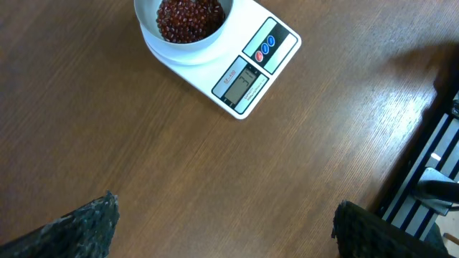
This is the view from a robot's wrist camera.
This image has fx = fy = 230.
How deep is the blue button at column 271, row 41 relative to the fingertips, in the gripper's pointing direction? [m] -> About 0.289 m.
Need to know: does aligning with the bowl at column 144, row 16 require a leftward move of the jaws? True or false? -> True.
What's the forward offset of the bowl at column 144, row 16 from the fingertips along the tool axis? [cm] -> Something like 25.1 cm.
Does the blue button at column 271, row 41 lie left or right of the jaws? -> The answer is right.
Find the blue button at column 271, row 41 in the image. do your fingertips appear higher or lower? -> In the image, the fingertips appear lower than the blue button at column 271, row 41.
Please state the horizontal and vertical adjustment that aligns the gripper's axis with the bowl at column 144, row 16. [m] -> It's 0.107 m left and 0.071 m up.
